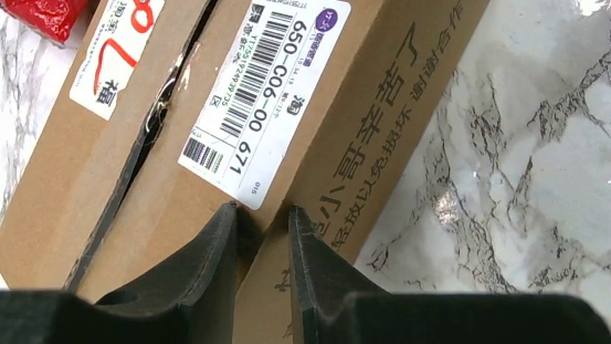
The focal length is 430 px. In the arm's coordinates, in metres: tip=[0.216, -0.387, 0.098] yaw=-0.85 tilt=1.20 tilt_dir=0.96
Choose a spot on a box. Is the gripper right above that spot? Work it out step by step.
Box: pixel (350, 7)
Spot straight below the gripper: (265, 216)
Gap right in the image ~ 0.038 m
Gap up in the image ~ 0.064 m
Image right, in the arm's axes = (cos(yaw), sin(yaw)) = (cos(-0.85), sin(-0.85)) = (0.660, -0.751)
Image up, in the arm's axes = (-sin(yaw), cos(yaw)) = (0.751, 0.660)
Move = gap right * image right + gap up * image up = 0.038 * (0.660, -0.751) + 0.064 * (0.751, 0.660) = (0.073, 0.014) m
Goal = tip + move = (0.216, -0.387) + (0.073, 0.014) = (0.289, -0.373) m
Distance to move = sqrt(0.073**2 + 0.014**2) = 0.074 m
Lined up (within 0.02 m)? 0.074 >= 0.02, so no
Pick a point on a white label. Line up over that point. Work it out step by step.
White label: pixel (242, 134)
Spot straight below the gripper: (265, 216)
Gap right in the image ~ -0.005 m
Gap up in the image ~ 0.028 m
Image right, in the arm's axes = (cos(yaw), sin(yaw)) = (cos(-0.85), sin(-0.85)) = (0.660, -0.751)
Image up, in the arm's axes = (-sin(yaw), cos(yaw)) = (0.751, 0.660)
Move = gap right * image right + gap up * image up = -0.005 * (0.660, -0.751) + 0.028 * (0.751, 0.660) = (0.018, 0.022) m
Goal = tip + move = (0.216, -0.387) + (0.018, 0.022) = (0.234, -0.365) m
Distance to move = sqrt(0.018**2 + 0.022**2) = 0.028 m
Lined up before moving (within 0.02 m)? 0.028 >= 0.02, so no
